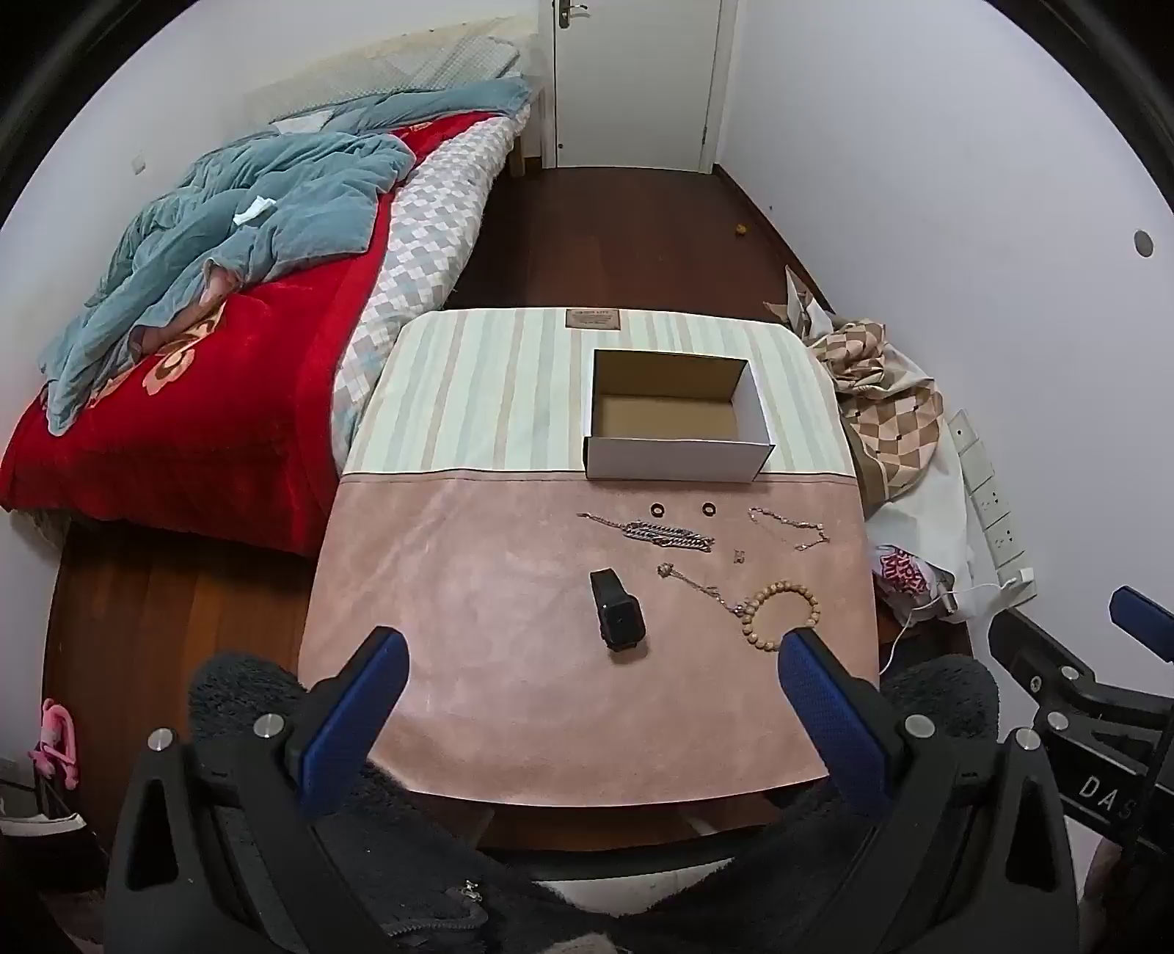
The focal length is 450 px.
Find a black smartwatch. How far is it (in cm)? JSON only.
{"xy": [618, 618], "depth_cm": 34.7}
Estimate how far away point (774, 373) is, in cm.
54.9
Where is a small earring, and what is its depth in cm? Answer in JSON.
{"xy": [738, 558], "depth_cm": 42.0}
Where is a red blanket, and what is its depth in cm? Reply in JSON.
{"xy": [221, 412], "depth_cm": 45.8}
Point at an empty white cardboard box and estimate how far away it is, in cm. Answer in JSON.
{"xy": [676, 459], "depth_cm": 43.2}
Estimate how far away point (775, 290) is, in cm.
141.3
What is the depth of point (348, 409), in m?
0.491
